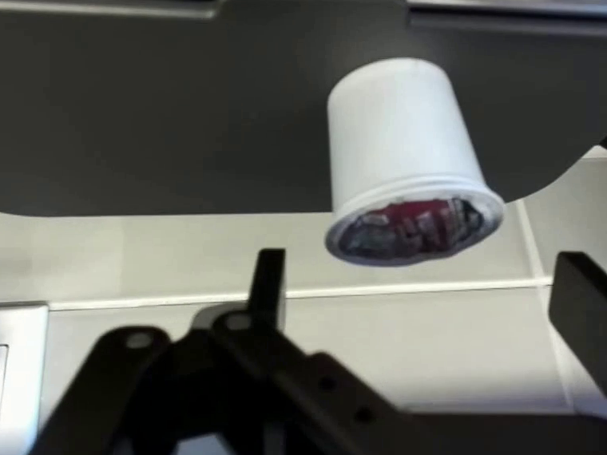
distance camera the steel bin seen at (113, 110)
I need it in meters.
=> about 0.168 m
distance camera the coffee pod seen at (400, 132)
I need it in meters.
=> about 0.148 m
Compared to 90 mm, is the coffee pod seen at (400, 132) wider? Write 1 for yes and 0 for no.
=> 0
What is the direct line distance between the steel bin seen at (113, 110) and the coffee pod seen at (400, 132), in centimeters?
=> about 8.2 cm
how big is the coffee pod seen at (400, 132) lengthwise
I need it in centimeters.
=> about 5.8 cm
